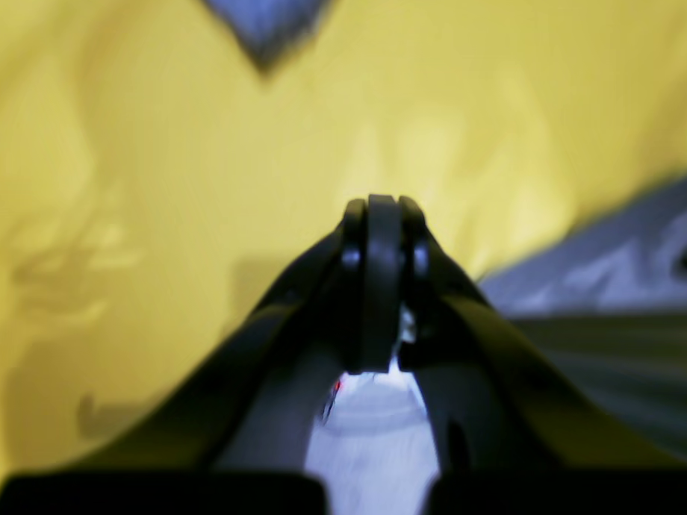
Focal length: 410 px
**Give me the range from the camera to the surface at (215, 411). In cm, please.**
5.8

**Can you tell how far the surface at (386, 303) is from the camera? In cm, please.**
9.6

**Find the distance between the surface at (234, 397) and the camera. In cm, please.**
6.0

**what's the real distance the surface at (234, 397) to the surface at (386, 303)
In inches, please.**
1.8

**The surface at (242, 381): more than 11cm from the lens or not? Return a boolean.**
false

